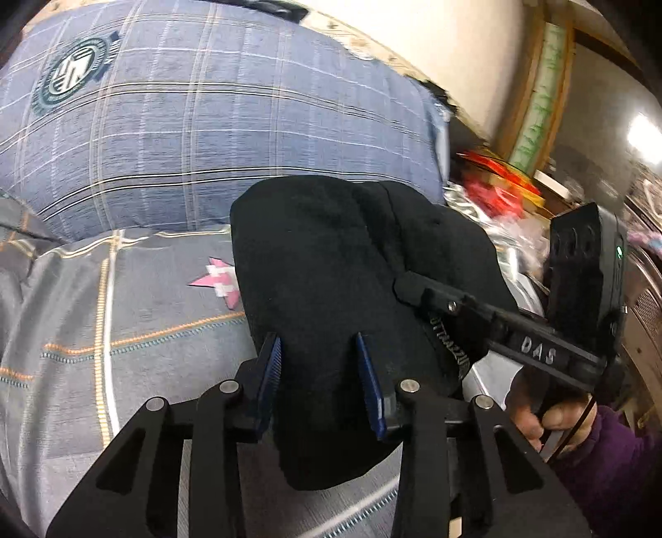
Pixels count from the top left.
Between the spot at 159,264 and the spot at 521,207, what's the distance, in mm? About 1045 mm.
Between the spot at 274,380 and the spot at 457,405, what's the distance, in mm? About 69 mm.
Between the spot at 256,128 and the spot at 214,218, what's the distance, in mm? About 172 mm.
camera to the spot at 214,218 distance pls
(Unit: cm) About 40.1 cm.
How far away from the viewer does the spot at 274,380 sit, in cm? About 9.5 cm.
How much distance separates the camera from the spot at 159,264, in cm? About 26.9 cm.
